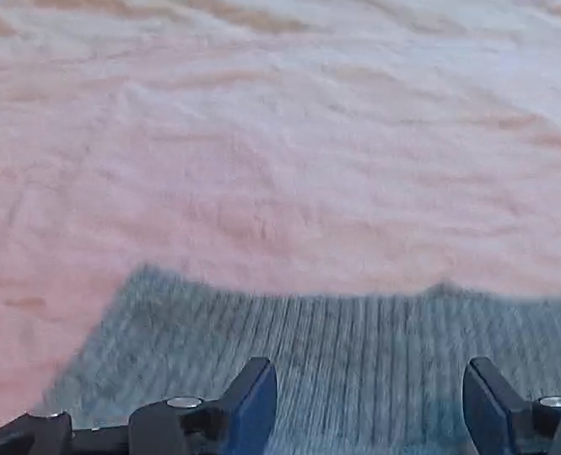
lens-to-pixel column 312, row 347 distance: 18.5 cm.
pixel column 148, row 274 z-depth: 21.7 cm.
measured distance pixel column 528, row 414 to pixel column 312, row 347: 8.9 cm.
